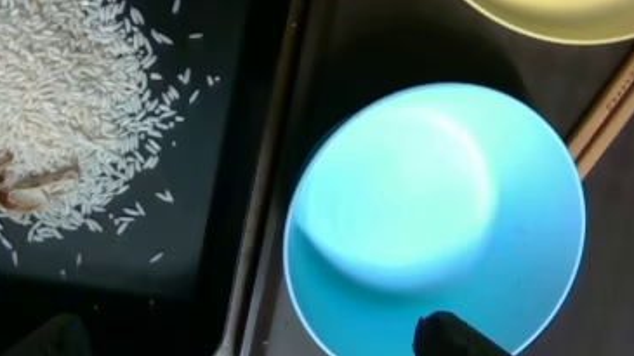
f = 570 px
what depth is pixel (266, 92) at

8.9 inches

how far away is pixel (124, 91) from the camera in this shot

8.8 inches

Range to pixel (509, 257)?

10.4 inches

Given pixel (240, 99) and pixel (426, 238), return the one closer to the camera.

Pixel (240, 99)

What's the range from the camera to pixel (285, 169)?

9.7 inches

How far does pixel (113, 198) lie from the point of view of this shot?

9.2 inches

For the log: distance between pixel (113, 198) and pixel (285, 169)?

2.9 inches

